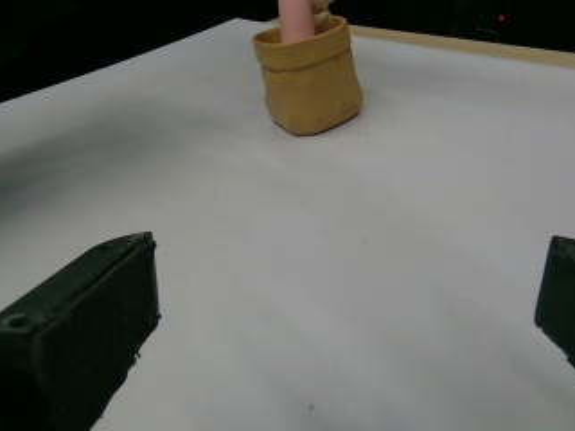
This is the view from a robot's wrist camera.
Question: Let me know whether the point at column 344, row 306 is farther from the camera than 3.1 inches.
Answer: Yes.

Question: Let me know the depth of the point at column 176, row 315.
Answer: About 8 inches.

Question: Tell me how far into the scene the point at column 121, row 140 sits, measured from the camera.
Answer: About 16 inches.

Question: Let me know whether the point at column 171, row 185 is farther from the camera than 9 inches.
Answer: Yes.

